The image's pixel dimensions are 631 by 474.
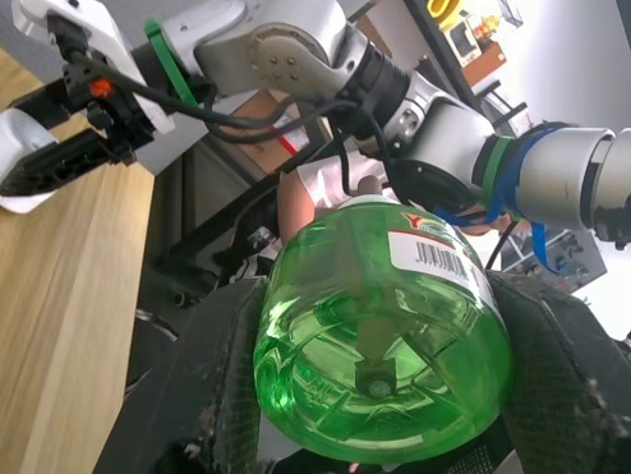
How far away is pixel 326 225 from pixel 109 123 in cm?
27.5

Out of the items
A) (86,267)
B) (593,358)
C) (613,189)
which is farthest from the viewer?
(86,267)

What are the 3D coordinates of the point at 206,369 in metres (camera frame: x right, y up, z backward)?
(-0.014, -0.017, -0.067)

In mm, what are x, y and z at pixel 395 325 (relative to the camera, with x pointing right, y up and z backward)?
(12, -13, -77)

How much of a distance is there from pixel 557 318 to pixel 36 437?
0.31 metres

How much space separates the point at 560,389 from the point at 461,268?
0.02m

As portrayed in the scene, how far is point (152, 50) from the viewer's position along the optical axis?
1.059 ft

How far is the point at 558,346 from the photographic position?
2.62 inches

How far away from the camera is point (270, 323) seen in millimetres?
78

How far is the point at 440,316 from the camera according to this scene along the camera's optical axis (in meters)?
0.07

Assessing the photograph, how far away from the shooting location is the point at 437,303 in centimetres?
7.4

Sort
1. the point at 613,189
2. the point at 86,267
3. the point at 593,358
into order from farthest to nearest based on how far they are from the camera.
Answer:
the point at 86,267, the point at 613,189, the point at 593,358

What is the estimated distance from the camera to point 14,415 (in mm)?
287

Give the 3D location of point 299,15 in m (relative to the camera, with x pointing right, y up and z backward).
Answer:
(-0.010, 0.133, -0.308)

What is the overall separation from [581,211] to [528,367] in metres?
0.26

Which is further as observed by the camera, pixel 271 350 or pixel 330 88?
pixel 330 88

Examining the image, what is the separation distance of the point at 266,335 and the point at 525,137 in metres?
0.29

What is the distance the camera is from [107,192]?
48.5 cm

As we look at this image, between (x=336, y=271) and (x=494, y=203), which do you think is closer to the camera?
(x=336, y=271)

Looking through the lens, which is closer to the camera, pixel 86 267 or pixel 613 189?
pixel 613 189

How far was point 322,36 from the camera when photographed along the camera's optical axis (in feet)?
1.02

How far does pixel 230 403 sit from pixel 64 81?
1.129ft

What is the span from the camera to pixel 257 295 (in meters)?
0.09
